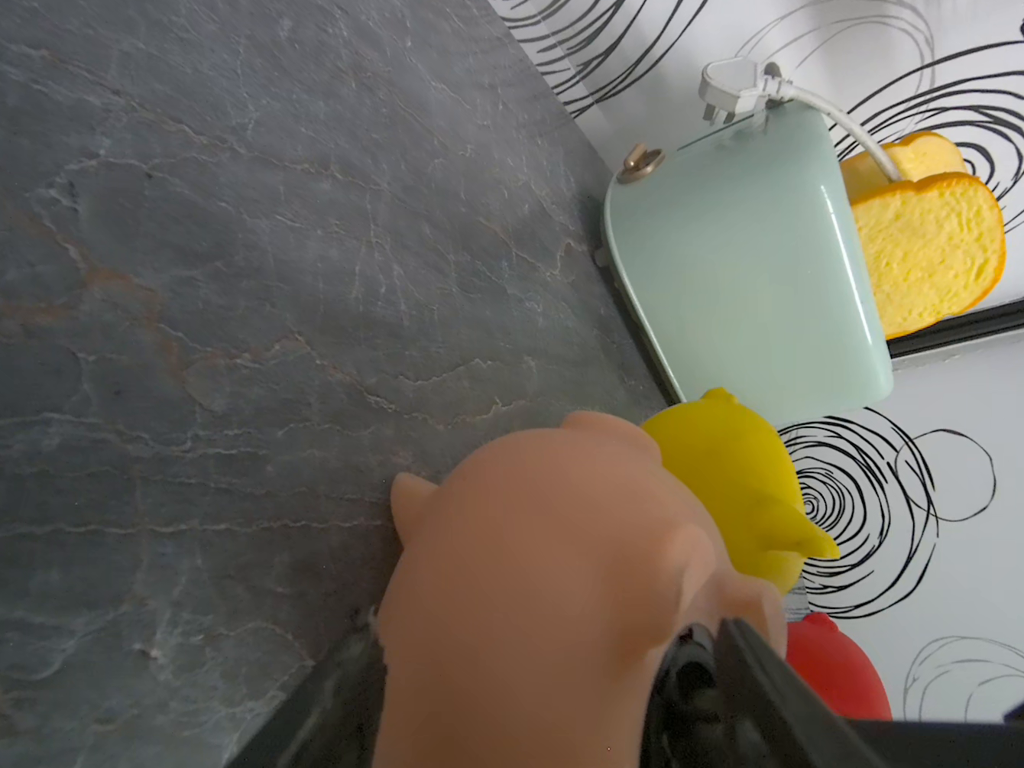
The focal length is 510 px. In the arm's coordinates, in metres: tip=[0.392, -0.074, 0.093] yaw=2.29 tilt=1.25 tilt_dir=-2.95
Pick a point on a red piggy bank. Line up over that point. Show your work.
Red piggy bank: at (834, 665)
Spot straight below the gripper: (274, 637)
Error right in the picture ~ 0.377 m
Error up in the picture ~ -0.018 m
Picture right, in the arm's axes = (cos(yaw), sin(yaw)) = (cos(2.29), sin(2.29)) = (-0.659, 0.752)
Picture up, in the arm's axes = (-sin(yaw), cos(yaw)) = (-0.752, -0.659)
Move = error right * picture right + error up * picture up = 0.377 * (-0.659, 0.752) + (-0.018) * (-0.752, -0.659) = (-0.235, 0.295) m
New position = tip + move = (0.392, -0.074) + (-0.235, 0.295) = (0.157, 0.221) m
Length of the move = sqrt((-0.235)**2 + 0.295**2) = 0.377 m
Lined up before moving (within 0.02 m)? 0.377 >= 0.02, so no
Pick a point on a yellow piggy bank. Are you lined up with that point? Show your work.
Yellow piggy bank: at (731, 474)
Spot straight below the gripper: (274, 637)
Error right in the picture ~ 0.185 m
Error up in the picture ~ 0.069 m
Picture right, in the arm's axes = (cos(yaw), sin(yaw)) = (cos(2.29), sin(2.29)) = (-0.659, 0.752)
Picture up, in the arm's axes = (-sin(yaw), cos(yaw)) = (-0.752, -0.659)
Move = error right * picture right + error up * picture up = 0.185 * (-0.659, 0.752) + 0.069 * (-0.752, -0.659) = (-0.174, 0.094) m
New position = tip + move = (0.392, -0.074) + (-0.174, 0.094) = (0.218, 0.020) m
Length of the move = sqrt((-0.174)**2 + 0.094**2) = 0.198 m
Lined up (within 0.02 m)? 0.198 >= 0.02, so no
